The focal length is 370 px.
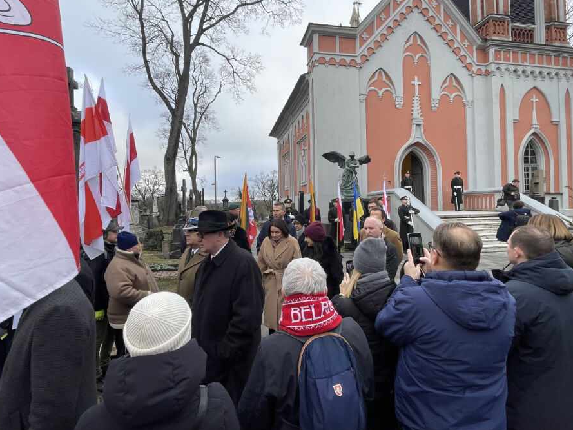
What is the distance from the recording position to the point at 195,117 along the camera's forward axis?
105 feet

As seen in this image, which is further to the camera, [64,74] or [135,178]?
[135,178]

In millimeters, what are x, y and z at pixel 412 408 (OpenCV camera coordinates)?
(610, 938, 1829)

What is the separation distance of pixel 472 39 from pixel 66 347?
21201 millimetres

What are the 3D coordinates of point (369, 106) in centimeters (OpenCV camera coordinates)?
(379, -502, 1699)

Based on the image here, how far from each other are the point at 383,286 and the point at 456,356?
0.50m

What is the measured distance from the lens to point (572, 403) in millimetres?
1992

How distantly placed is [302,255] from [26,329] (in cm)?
341

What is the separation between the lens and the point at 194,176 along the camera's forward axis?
32161 millimetres

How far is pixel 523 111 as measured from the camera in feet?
60.7

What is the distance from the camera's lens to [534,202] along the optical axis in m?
14.1

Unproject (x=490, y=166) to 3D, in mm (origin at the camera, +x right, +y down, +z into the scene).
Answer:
(9962, -2364, 18122)

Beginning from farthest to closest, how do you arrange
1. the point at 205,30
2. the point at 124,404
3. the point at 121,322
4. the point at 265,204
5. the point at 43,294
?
the point at 265,204, the point at 205,30, the point at 121,322, the point at 43,294, the point at 124,404

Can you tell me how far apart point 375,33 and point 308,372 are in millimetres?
18023

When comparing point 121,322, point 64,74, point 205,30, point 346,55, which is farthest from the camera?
point 205,30

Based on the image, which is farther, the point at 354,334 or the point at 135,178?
the point at 135,178

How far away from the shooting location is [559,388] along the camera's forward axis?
198 cm

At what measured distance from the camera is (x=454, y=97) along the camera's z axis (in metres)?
18.0

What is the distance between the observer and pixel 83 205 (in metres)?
2.89

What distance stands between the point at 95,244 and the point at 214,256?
0.95 metres

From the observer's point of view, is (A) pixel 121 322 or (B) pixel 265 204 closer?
(A) pixel 121 322

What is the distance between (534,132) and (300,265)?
21252 mm

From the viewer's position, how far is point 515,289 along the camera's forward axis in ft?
6.76
